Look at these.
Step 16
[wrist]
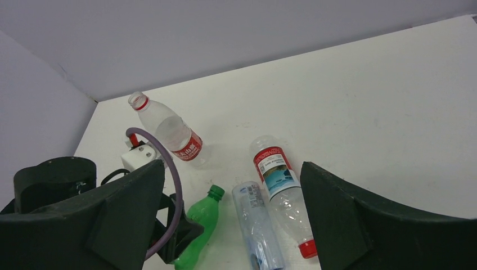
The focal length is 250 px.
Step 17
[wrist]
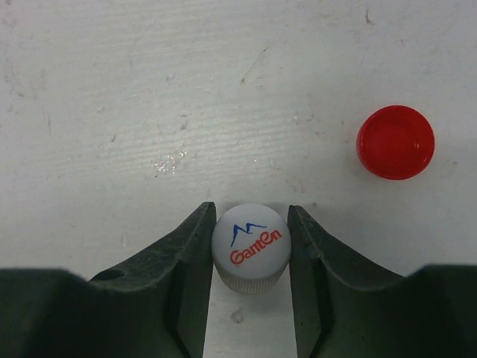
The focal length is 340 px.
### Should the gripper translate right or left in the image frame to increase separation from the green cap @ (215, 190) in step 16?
right

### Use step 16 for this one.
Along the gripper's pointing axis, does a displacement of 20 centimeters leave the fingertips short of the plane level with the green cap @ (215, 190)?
No.

